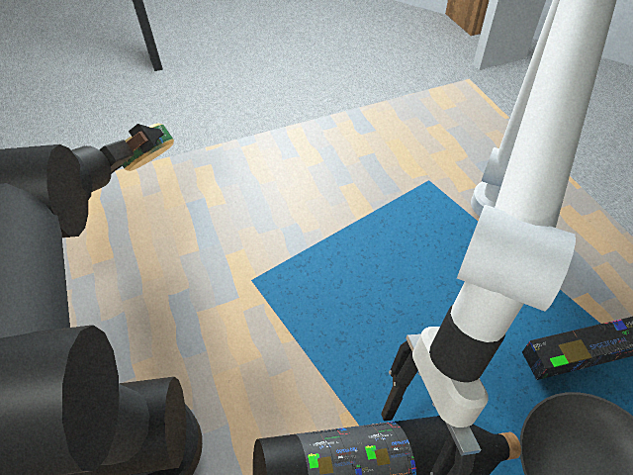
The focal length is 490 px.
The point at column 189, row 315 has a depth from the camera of 0.768 m.
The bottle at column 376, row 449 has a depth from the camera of 0.505 m.
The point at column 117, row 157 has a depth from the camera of 0.631 m.
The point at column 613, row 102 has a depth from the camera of 2.326 m.
